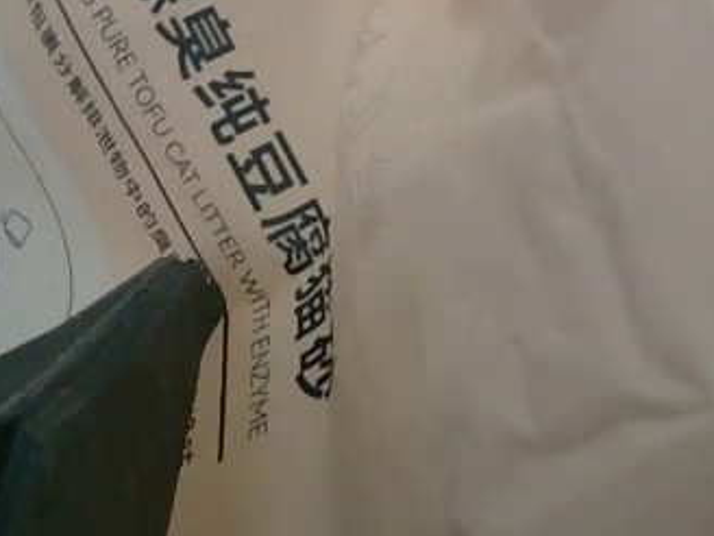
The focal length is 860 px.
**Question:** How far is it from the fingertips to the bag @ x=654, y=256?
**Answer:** 85 millimetres.

